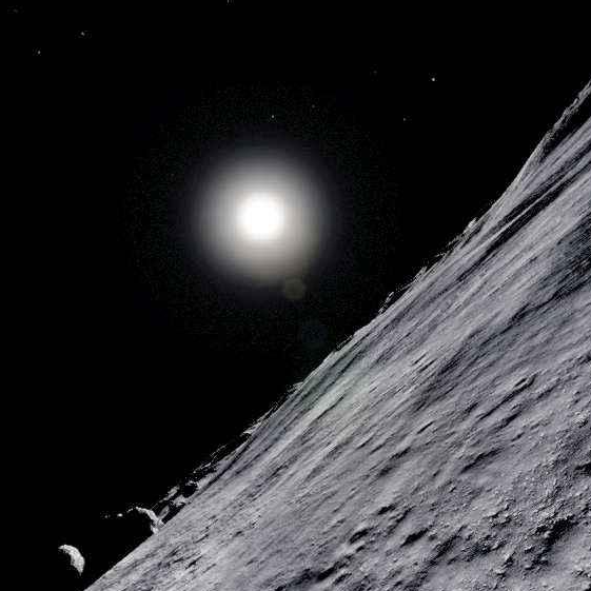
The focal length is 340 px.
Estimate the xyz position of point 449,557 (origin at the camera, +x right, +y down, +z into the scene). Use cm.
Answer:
(287, 490, 601)

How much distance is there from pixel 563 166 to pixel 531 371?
79.4 m

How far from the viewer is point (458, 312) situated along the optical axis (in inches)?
969

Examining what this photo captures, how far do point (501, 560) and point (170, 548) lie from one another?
1620 inches

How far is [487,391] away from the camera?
10668 mm

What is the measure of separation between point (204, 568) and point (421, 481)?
15.7 meters

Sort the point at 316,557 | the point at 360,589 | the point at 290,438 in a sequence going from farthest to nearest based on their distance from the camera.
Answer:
the point at 290,438, the point at 316,557, the point at 360,589

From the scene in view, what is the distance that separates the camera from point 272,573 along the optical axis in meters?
11.1

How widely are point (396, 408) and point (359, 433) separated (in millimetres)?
2795

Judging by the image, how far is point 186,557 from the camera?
2394 centimetres

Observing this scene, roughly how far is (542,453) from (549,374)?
3.04m

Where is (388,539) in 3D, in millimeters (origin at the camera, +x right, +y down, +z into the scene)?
(2270, 5972, 7906)

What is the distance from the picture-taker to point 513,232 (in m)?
37.4

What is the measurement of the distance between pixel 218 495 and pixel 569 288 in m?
48.6

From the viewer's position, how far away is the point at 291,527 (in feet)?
44.8

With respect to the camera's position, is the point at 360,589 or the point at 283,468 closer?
the point at 360,589

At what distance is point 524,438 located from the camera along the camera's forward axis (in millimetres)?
7298

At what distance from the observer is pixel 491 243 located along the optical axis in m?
41.6

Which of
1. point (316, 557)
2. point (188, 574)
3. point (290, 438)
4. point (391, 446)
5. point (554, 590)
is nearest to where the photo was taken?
point (554, 590)

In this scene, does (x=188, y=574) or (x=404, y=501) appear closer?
(x=404, y=501)

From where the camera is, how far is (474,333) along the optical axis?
1721cm

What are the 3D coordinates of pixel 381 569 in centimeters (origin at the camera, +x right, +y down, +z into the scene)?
(192, 607, 715)
